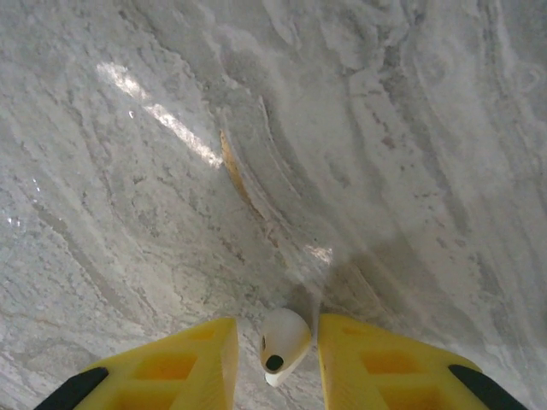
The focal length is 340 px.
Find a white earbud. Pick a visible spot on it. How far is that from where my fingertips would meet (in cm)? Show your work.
Where the fingertips would meet: at (278, 331), depth ~ 9.3 cm
White earbud: at (285, 336), depth ~ 8.7 cm
Forward = object depth - fingertip depth = 8.7 - 9.3 = -0.6 cm
Right of the fingertips ~ 0.2 cm
Down from the fingertips ~ -0.1 cm
Distance = sqrt(forward**2 + right**2 + down**2) = sqrt((-0.6)**2 + 0.2**2 + (-0.1)**2) = 0.6 cm
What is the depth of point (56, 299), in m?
0.108
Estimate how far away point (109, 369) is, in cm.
6.4
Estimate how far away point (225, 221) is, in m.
0.084
